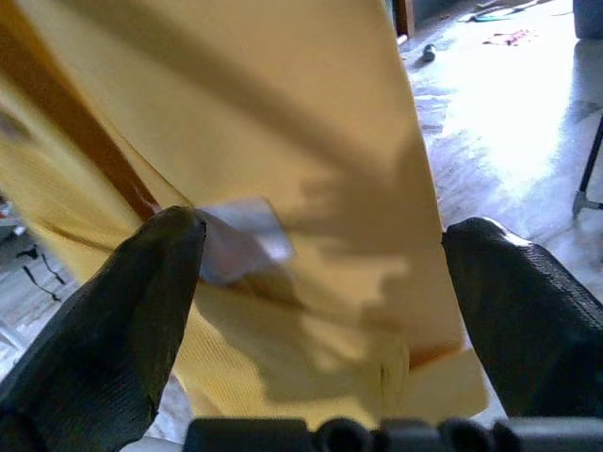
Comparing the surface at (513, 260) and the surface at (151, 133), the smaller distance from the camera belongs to the surface at (513, 260).
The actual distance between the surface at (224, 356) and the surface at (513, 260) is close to 8.7cm.
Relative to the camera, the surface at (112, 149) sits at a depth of 10.0cm.
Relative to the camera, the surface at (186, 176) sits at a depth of 10.5cm.
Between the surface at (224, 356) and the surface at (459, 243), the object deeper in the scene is the surface at (224, 356).
